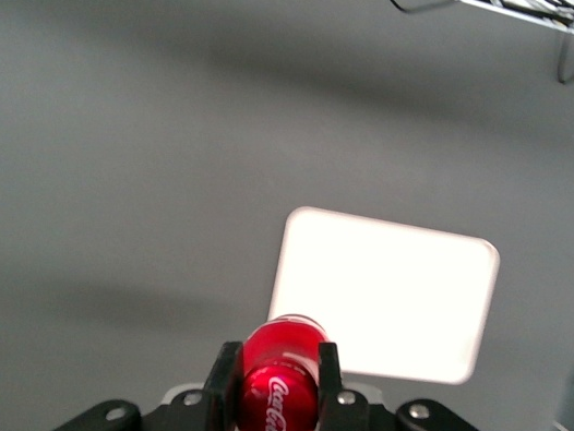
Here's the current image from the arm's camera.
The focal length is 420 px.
distance from camera to the surface at (306, 176) = 27.2 inches.
measured depth of the surface at (549, 198) = 29.1 inches.
the surface at (255, 74) camera distance = 26.3 inches.
Euclidean the surface at (549, 198)–the surface at (262, 248) = 20.6 inches.
depth reading for the surface at (456, 229) = 28.6 inches.
distance from camera to the surface at (262, 248) = 27.4 inches.
the surface at (562, 332) observed depth = 30.3 inches.
the surface at (0, 220) observed depth = 25.6 inches.
